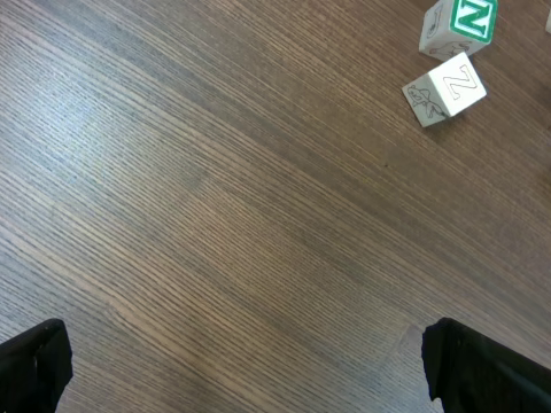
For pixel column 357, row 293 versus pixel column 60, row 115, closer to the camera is pixel column 60, row 115.
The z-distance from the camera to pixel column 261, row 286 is 23 cm.
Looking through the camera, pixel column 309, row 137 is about 24 cm away.
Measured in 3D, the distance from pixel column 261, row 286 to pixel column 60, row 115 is 15 cm.
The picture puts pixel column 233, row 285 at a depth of 22 cm.
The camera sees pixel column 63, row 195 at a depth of 20 cm.
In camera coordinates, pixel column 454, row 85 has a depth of 23 cm.
